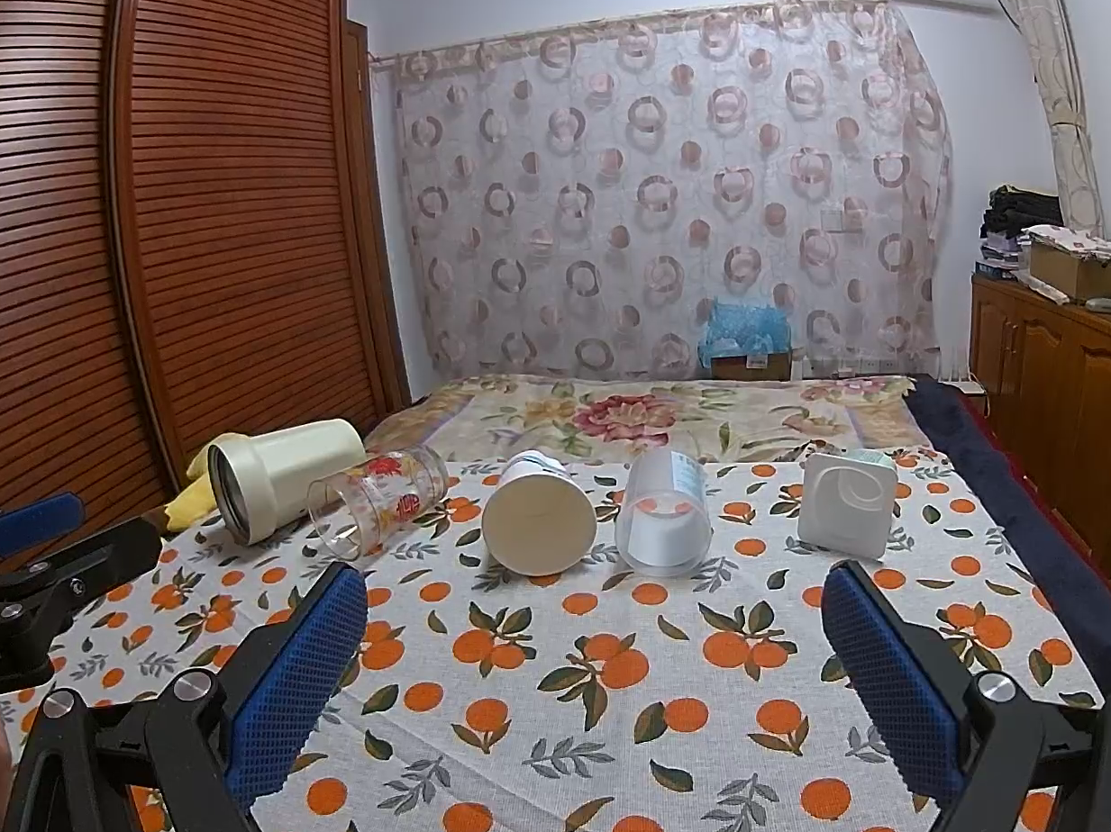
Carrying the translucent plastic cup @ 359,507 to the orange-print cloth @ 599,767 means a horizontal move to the right in the frame.
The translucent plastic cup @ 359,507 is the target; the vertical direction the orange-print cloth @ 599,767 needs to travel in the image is up.
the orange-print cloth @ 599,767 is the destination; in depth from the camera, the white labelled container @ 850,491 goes closer
